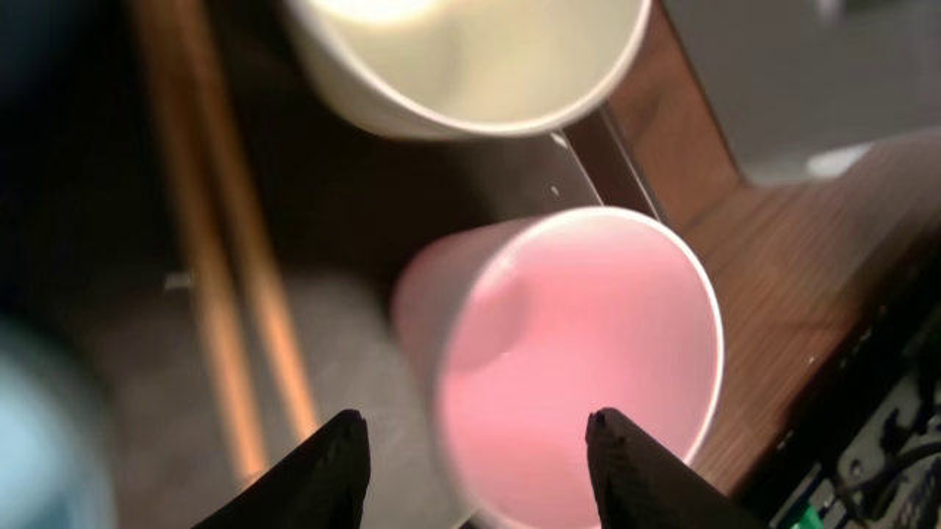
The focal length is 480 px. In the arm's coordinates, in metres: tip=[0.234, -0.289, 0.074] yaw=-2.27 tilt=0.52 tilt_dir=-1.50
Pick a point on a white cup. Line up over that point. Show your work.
White cup: at (433, 68)
Going straight down, the gripper lands at: (383, 338)
Error right in the image ≈ 0.018 m
Error up in the image ≈ 0.095 m
Image right, in the arm's axes = (cos(yaw), sin(yaw)) = (cos(-2.27), sin(-2.27)) = (-0.644, -0.765)
Image up, in the arm's axes = (-sin(yaw), cos(yaw)) = (0.765, -0.644)
Move = error right * image right + error up * image up = 0.018 * (-0.644, -0.765) + 0.095 * (0.765, -0.644) = (0.061, -0.075) m
New position = tip + move = (0.234, -0.289) + (0.061, -0.075) = (0.295, -0.364) m
Length of the move = sqrt(0.061^2 + (-0.075)^2) = 0.097 m
Lined up before the move (within 0.02 m)? 0.097 >= 0.02, so no
